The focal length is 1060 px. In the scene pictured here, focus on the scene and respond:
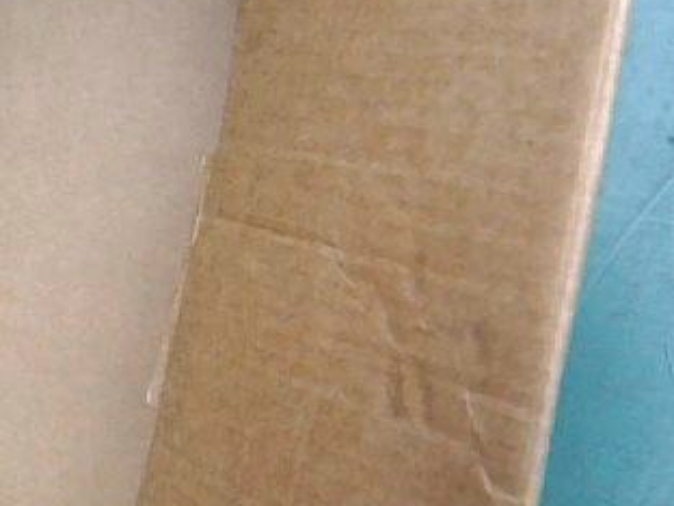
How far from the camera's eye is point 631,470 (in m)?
0.27

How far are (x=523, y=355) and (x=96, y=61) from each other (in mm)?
177

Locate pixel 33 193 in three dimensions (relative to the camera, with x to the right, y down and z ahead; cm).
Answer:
(-8.1, -1.6, 28.7)

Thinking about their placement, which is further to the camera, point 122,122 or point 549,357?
point 122,122

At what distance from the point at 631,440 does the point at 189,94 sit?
144 mm

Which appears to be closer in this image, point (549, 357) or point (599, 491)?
point (549, 357)

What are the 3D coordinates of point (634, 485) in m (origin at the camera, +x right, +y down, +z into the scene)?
(0.074, 0.058, 0.265)

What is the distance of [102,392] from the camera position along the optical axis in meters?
0.29

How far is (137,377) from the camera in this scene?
0.931 ft

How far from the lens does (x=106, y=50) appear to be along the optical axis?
28.4cm

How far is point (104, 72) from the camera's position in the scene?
28.4 cm

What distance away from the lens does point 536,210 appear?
0.15m

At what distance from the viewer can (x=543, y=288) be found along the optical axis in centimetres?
14.5

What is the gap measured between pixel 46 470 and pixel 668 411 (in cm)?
16.3

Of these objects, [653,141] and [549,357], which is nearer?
[549,357]

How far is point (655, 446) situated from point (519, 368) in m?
0.13

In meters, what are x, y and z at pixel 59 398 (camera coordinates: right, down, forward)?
(-0.075, 0.039, 0.287)

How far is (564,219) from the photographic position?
0.473 feet

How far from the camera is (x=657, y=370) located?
26.4cm

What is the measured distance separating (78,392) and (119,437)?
0.054 ft
